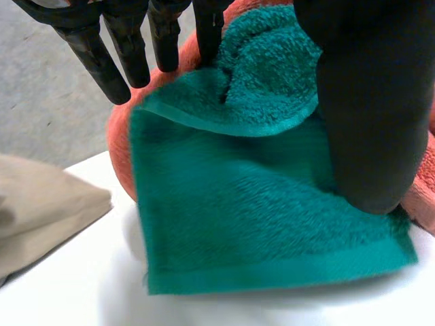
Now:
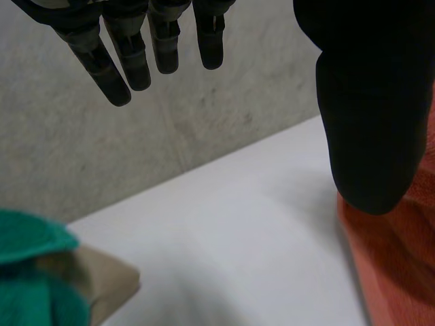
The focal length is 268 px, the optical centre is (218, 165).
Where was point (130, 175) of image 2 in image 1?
[98, 132]
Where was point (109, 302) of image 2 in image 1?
[83, 217]
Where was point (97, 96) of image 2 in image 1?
[59, 50]
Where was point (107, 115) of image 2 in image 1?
[71, 70]
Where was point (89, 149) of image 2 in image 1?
[54, 104]
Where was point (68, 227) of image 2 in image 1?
hidden
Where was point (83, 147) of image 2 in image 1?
[47, 102]
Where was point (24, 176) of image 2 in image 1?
out of view
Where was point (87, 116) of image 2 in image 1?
[50, 70]
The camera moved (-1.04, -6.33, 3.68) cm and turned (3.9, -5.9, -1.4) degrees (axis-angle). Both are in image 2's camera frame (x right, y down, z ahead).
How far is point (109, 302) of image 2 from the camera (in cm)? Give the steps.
Same point in image 1: (83, 217)
Lens distortion: small
Corrected for the turn = (83, 217) rotated by (-3.9, 5.9, 1.4) degrees = (113, 231)
Parallax in y = 231 - 302 = -71 px
Pixels from centre = 231 - 165 = 66 px
Depth = (focal length * move down - pixels from centre * move ahead) / parallax = (268 * (-6.33) - 66 * 3.68) / (-71) = (-1696.44 - 242.88) / (-71) = -1939.32 / (-71) = 27.3 cm
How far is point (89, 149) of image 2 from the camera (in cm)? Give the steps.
Same point in image 1: (54, 104)
Lens distortion: small
Corrected for the turn = (54, 104) rotated by (-3.9, 5.9, 1.4) degrees = (93, 122)
Parallax in y = 122 - 149 = -27 px
Pixels from centre = 122 - 165 = -43 px
Depth = (focal length * move down - pixels from centre * move ahead) / parallax = (268 * (-6.33) - (-43) * 3.68) / (-27) = (-1696.44 - (-158.24)) / (-27) = -1538.2 / (-27) = 57.0 cm
